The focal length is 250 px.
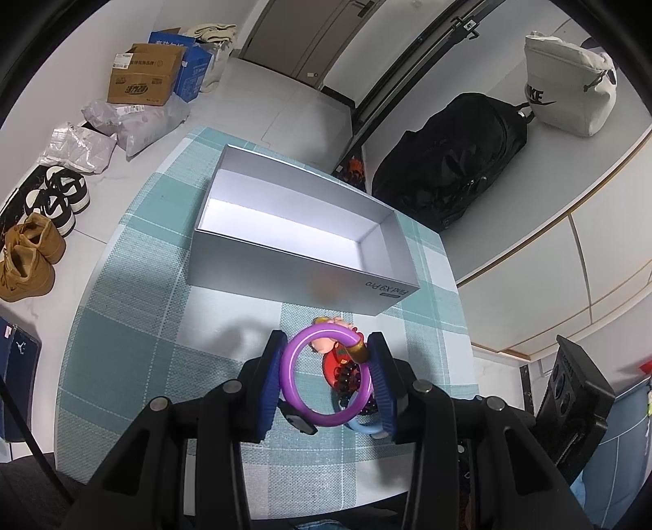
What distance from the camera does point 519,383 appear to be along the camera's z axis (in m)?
1.379

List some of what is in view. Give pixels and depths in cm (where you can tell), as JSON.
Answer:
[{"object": "purple bangle", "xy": [290, 367]}, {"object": "black backpack", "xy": [448, 175], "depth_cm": 46.1}]

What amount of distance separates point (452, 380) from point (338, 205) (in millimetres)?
247

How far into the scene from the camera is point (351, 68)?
1.665m

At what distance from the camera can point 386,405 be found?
77 mm

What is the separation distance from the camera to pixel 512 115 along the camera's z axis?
357 mm

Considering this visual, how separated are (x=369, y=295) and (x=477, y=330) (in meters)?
0.775

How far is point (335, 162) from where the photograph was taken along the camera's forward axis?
1257 millimetres

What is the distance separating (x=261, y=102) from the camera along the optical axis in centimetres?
123.5

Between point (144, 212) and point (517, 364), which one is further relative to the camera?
point (517, 364)

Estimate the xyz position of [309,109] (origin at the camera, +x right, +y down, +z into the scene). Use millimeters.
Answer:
(-114, -1195, 1495)

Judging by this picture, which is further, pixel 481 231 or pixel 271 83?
pixel 271 83

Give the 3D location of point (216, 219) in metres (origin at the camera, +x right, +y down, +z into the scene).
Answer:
(-0.096, -0.052, 0.204)

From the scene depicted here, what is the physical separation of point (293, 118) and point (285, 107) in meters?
0.160

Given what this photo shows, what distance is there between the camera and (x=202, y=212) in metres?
0.130

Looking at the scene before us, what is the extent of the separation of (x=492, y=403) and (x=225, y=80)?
6.262 ft

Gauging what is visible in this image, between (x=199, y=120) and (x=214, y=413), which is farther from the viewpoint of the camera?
(x=199, y=120)

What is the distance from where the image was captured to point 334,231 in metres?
0.273
